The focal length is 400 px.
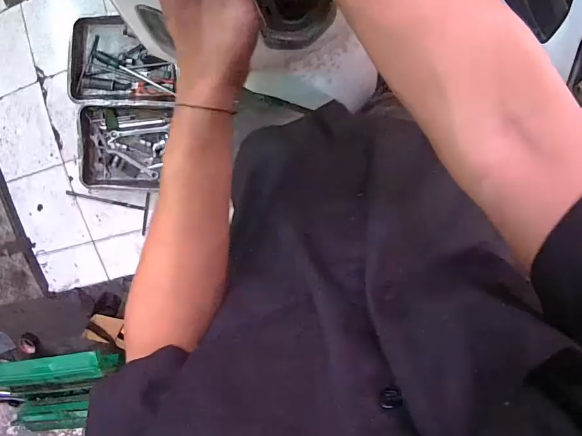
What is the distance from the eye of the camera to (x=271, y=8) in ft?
1.45

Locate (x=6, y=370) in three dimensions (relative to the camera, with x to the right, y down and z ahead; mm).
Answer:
(-1195, 725, 1307)

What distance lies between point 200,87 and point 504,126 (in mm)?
186

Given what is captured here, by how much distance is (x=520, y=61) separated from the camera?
16.2 cm

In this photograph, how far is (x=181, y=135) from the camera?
0.26 metres

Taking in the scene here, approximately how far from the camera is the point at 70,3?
0.96 m

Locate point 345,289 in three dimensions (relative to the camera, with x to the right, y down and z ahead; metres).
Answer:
(0.034, 0.045, 0.243)

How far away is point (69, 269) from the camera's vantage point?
128.4 cm

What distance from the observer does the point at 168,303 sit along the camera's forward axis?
299mm

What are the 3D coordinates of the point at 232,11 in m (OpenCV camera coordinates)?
(-0.035, -0.133, 0.229)

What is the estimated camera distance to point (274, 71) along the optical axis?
2.207 ft

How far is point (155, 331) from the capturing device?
0.30 metres

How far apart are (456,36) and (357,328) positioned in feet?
0.54

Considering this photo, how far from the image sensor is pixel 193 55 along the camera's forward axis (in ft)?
0.78
